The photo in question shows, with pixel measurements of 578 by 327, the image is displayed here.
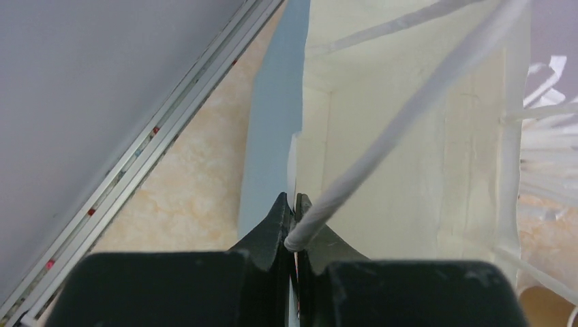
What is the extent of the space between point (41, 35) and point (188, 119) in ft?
0.679

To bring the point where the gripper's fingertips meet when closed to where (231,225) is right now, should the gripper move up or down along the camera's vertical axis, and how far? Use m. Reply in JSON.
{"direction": "down", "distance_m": 0.064}

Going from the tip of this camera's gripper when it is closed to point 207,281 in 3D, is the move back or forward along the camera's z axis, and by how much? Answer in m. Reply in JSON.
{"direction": "back", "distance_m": 0.118}

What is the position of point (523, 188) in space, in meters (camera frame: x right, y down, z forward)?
(0.213, 0.023, 0.271)

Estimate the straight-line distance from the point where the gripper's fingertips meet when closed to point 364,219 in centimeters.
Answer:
15.1

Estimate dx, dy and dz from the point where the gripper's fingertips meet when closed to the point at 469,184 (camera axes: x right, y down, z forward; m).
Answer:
(0.148, -0.001, 0.098)

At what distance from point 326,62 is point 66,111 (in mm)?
245

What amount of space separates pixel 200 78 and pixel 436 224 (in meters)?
0.352

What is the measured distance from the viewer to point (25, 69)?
202 millimetres

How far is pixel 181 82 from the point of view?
42.3cm

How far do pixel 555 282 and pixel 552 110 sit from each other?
1.201 ft

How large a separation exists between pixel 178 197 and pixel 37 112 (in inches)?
7.16

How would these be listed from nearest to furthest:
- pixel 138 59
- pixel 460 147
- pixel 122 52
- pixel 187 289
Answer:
pixel 187 289
pixel 460 147
pixel 122 52
pixel 138 59

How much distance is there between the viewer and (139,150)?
403 mm

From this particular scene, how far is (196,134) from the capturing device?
1.296 ft

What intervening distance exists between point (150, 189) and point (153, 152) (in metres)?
0.053

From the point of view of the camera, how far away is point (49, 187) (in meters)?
0.314

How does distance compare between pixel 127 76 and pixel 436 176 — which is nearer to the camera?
pixel 436 176

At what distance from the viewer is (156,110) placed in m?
0.412

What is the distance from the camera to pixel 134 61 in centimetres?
30.6

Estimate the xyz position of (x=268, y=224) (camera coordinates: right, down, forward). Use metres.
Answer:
(-0.009, 0.021, 0.101)

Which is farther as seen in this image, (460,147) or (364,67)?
(364,67)

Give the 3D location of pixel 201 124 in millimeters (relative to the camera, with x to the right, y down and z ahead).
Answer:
(-125, -53, 397)

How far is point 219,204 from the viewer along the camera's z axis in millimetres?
393

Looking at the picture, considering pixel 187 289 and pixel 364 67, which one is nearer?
pixel 187 289

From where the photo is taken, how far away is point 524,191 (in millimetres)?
269

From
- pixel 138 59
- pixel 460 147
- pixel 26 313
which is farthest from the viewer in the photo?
pixel 26 313
